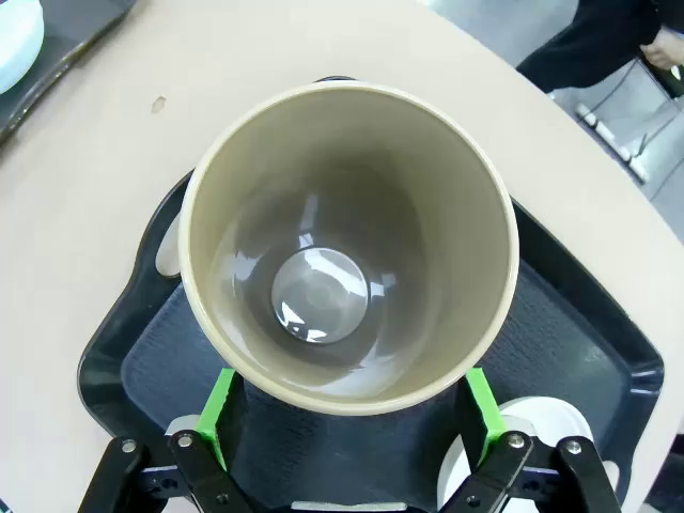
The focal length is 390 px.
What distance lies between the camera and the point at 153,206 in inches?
9.72

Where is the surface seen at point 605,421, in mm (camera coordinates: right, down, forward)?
(223, 135, 264)

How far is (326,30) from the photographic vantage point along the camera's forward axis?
0.951ft

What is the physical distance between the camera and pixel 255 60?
276 mm

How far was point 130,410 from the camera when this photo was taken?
0.215 m

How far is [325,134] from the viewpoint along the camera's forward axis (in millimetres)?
108

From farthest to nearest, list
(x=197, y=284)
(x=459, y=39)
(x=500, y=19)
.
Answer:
(x=500, y=19) > (x=459, y=39) > (x=197, y=284)

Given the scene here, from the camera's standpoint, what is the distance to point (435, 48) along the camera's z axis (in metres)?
0.301

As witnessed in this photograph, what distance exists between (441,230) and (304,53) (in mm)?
238

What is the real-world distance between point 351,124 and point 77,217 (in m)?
0.241

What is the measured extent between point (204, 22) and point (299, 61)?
99 millimetres

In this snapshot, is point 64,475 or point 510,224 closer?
point 510,224

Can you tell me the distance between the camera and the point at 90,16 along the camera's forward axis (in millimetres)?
261

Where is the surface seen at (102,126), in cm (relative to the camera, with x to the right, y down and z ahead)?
(-19.4, -11.0, 25.1)

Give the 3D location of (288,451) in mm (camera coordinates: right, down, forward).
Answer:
(-38, 121, 230)

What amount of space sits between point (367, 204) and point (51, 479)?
0.304 m

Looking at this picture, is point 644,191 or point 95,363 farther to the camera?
point 644,191

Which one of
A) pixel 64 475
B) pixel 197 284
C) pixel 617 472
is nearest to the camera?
pixel 197 284

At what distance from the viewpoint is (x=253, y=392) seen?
0.768 feet

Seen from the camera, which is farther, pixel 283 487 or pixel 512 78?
pixel 512 78

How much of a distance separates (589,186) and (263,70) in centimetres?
29.9

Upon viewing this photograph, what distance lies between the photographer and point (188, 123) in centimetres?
26.1

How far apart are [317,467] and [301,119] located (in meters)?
0.217
